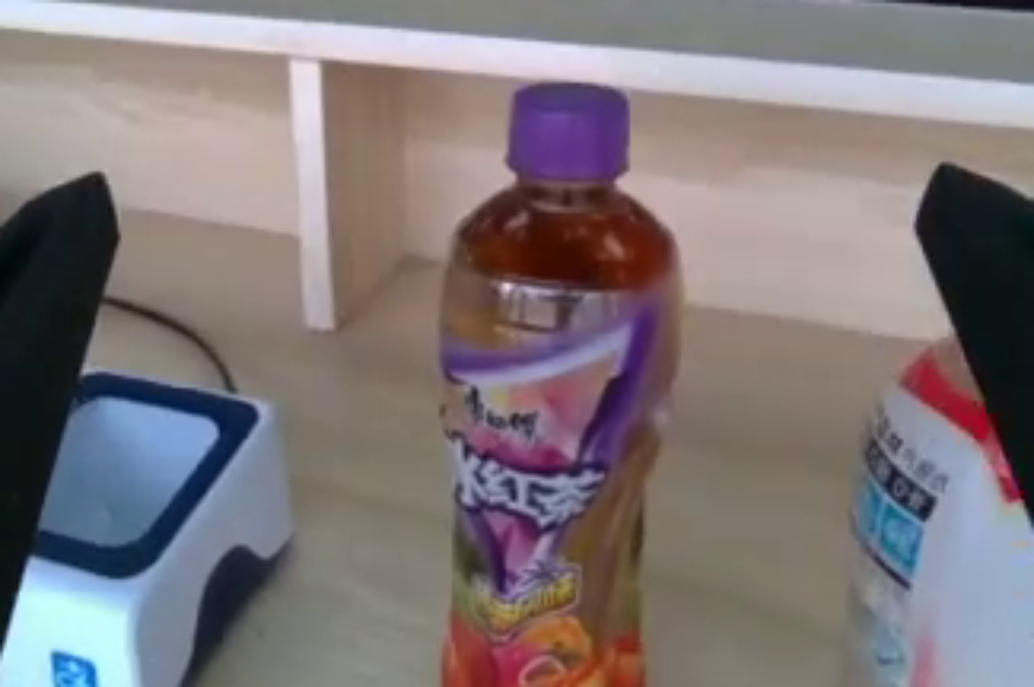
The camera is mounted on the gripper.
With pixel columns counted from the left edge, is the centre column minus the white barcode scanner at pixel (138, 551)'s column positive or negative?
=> positive
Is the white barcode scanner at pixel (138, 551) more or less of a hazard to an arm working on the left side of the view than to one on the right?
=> more
